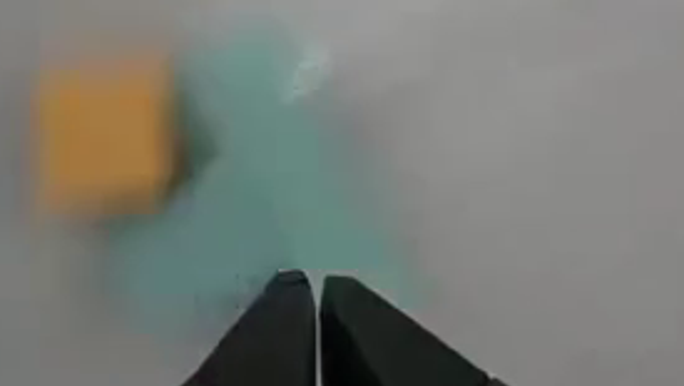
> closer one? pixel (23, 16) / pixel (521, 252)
Pixel (23, 16)
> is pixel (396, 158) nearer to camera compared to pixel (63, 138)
No
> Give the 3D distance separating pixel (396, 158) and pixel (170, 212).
63 millimetres
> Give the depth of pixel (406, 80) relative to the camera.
218 millimetres
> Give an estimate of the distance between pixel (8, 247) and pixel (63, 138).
37 millimetres
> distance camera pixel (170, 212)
209 millimetres
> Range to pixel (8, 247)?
201 millimetres
